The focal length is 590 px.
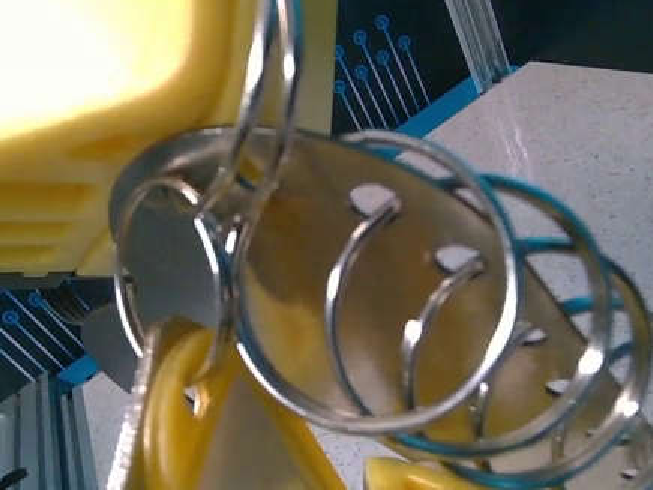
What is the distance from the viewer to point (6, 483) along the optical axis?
0.51 metres

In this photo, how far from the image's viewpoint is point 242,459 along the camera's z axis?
0.195ft

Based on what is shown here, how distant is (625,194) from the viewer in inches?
20.29

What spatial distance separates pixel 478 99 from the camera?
77.5 cm

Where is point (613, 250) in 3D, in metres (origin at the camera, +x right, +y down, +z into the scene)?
(0.228, 0.004, 0.470)

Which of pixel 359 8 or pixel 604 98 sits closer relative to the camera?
pixel 604 98

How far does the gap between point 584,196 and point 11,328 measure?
64.9cm

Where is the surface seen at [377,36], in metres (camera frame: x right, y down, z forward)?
(0.066, -0.272, 0.781)

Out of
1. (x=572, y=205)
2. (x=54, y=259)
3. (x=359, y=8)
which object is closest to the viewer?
(x=54, y=259)

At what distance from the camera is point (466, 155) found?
0.68 m

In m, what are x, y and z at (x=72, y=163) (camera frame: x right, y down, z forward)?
(-0.020, -0.007, 0.047)

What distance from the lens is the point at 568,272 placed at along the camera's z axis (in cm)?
47.3

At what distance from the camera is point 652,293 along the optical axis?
16.61 inches

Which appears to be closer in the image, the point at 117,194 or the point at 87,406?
the point at 117,194

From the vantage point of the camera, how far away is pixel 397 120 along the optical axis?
2.741 ft

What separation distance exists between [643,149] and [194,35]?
0.60 metres

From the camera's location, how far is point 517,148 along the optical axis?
2.121 ft

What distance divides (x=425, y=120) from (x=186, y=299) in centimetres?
80.3

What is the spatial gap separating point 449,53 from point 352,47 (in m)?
0.15

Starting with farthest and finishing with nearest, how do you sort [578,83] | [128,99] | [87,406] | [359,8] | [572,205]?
[359,8]
[578,83]
[87,406]
[572,205]
[128,99]

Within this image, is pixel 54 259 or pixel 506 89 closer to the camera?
pixel 54 259

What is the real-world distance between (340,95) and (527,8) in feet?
0.84

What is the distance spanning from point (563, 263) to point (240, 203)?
479 millimetres
